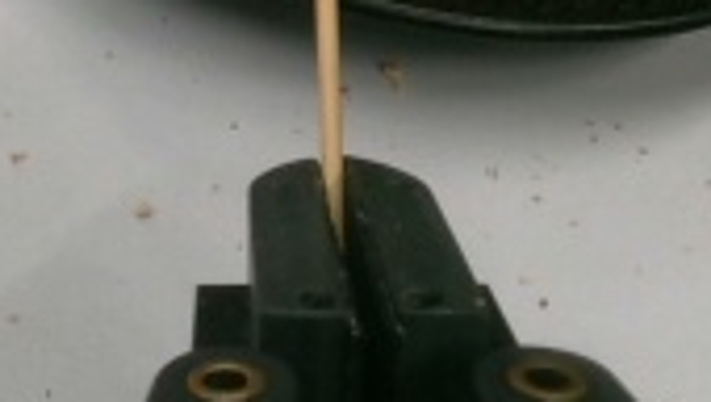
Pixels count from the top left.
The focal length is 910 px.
**Question:** Can you tell how far the surface at (700,127) is from the camera, in mm?
**Answer:** 187 mm.

**Question:** Need to know the nearer one: the surface at (18,219) or the surface at (315,261).
**Answer:** The surface at (315,261).

**Question:** is the surface at (77,311) more distant from the lens than the surface at (257,391)
Reply YES or NO.
**Answer:** YES.

**Question:** Does the surface at (123,18) fall at a range of less than 80 mm from the camera? Reply YES or NO.
**Answer:** NO.

**Question:** How far from the camera would you say the surface at (403,119) is, in mm?
**Answer:** 172 mm.

**Question:** How far is the surface at (700,127) located from the surface at (123,18), in mm?
**Answer:** 115 mm.

